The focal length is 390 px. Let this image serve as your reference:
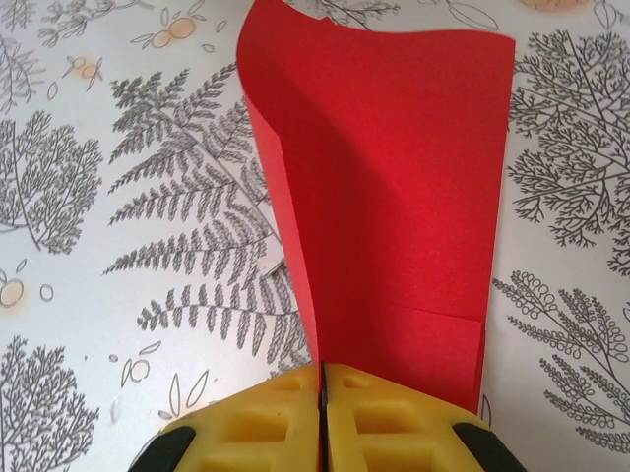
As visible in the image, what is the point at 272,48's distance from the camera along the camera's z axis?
14.5 cm

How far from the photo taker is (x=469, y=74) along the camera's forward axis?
0.411ft

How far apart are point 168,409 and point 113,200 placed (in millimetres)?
74

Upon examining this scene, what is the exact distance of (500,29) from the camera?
0.440ft

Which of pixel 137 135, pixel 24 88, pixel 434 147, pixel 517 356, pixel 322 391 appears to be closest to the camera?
pixel 322 391

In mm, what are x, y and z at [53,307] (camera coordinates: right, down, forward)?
(-86, 23, 123)

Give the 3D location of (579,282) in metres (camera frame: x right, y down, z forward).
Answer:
(0.068, 0.012, 0.100)

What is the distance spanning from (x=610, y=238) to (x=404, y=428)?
0.258 feet

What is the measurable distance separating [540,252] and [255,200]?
0.09 metres

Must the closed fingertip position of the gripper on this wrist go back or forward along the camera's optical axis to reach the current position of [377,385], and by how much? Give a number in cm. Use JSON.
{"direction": "back", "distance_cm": 1.7}

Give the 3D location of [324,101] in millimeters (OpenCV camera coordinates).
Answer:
(2, -45, 129)

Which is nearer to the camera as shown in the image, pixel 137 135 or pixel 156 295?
pixel 156 295

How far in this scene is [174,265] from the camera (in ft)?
0.40

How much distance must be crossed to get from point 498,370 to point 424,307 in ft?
0.08

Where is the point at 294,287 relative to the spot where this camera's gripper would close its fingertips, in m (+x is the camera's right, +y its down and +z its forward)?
(-0.008, -0.021, 0.017)

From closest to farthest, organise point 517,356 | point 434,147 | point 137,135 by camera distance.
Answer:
point 517,356 → point 434,147 → point 137,135

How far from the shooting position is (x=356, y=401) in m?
0.07

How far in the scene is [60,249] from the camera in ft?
0.43

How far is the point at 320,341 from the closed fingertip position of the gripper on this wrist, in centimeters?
1.0

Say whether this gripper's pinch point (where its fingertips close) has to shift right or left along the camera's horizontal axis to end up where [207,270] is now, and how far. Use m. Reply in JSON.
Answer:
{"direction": "left", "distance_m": 0.035}

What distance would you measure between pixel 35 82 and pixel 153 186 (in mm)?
88

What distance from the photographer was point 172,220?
0.419ft

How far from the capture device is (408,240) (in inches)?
4.25

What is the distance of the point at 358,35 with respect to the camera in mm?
138

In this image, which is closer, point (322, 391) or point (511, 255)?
point (322, 391)

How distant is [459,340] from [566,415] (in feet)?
0.10

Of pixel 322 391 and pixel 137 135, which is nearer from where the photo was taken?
pixel 322 391
